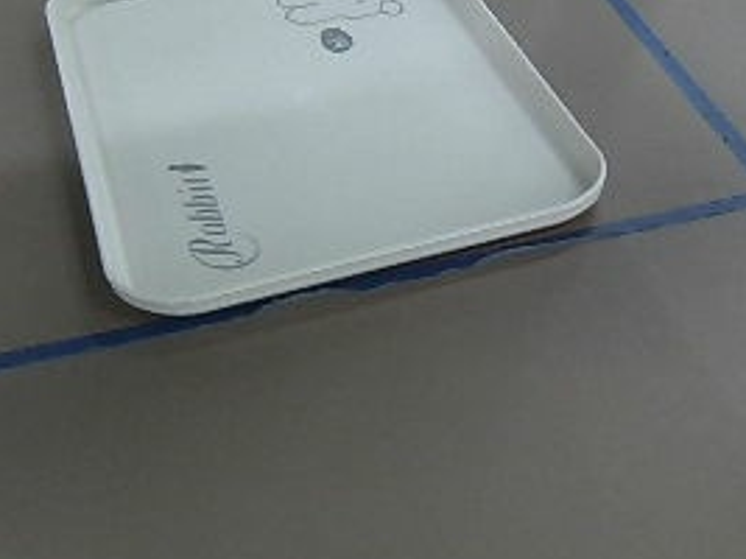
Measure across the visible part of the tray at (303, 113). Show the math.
Real size ≈ 22.4 cm
Edge pixels: (78, 159), (525, 59)
Apparent size = √((525 - 78)² + (159 - 59)²) = 458 px
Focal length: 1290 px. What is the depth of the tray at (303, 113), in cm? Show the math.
Depth = focal length × real size / apparent size = 1290 × 22.4 / 458 = 63.1 cm
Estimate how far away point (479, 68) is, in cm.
66.7
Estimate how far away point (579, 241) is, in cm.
55.7
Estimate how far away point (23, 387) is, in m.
0.492
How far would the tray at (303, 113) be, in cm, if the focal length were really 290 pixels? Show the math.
Depth = focal length × real size / apparent size = 290 × 22.4 / 458 = 14.2 cm
